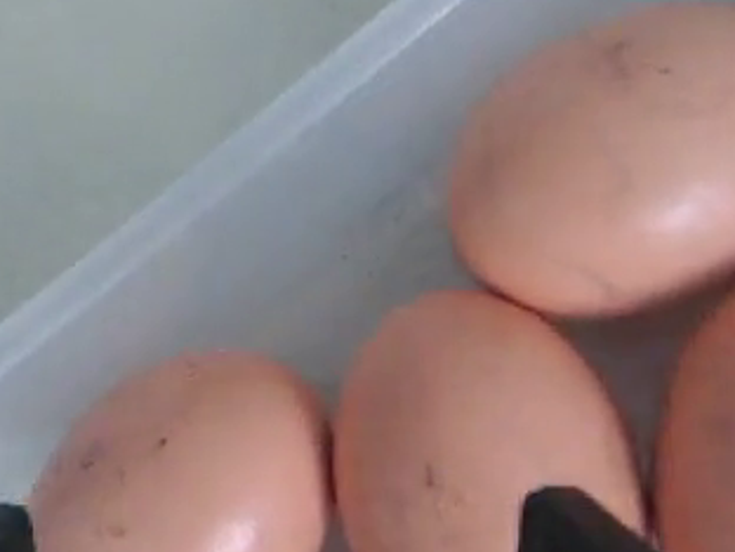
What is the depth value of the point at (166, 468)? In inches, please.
6.6 inches
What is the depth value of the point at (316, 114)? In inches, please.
8.7 inches
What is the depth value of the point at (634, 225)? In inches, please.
6.3 inches
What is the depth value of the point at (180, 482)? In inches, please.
6.5 inches
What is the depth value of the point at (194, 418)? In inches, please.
6.6 inches
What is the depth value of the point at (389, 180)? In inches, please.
8.5 inches
